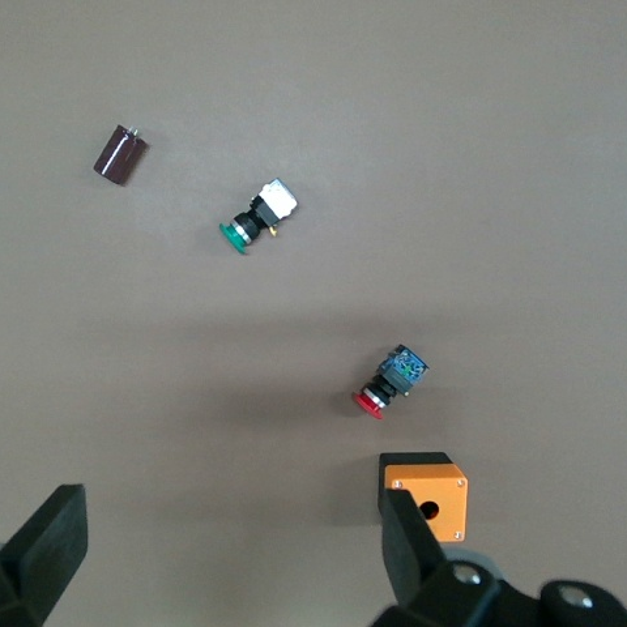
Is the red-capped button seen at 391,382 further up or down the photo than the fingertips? The red-capped button seen at 391,382 is further up in the photo.
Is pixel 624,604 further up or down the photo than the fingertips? Pixel 624,604 is further down in the photo.
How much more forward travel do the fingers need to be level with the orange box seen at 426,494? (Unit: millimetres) Approximately 330 millimetres.
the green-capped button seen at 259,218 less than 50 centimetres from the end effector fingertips Yes.
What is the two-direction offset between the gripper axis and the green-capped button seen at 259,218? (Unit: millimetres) Right by 1 millimetre; up by 116 millimetres.
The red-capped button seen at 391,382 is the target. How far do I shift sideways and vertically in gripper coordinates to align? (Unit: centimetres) Move the gripper 14 centimetres right and 5 centimetres down.
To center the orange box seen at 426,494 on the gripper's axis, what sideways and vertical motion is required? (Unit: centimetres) Aligning the claw with the orange box seen at 426,494 in the gripper's own frame takes 17 centimetres right and 16 centimetres down.
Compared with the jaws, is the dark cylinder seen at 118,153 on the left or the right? Left.
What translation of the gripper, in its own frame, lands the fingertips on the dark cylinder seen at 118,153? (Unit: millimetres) The hand-frame displacement from the fingertips to the dark cylinder seen at 118,153 is 137 millimetres left, 179 millimetres up and 353 millimetres forward.
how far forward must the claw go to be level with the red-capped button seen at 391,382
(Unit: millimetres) Approximately 359 millimetres.
